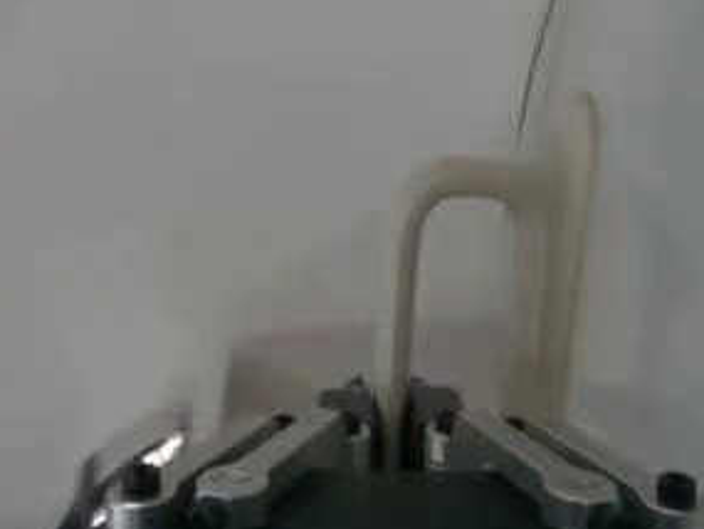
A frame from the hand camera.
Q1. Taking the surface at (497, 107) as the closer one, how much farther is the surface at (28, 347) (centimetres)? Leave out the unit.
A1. 8.7

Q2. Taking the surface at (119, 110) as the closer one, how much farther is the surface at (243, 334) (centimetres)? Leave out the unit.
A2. 8.4

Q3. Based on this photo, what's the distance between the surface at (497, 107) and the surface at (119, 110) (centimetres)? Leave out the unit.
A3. 24.9

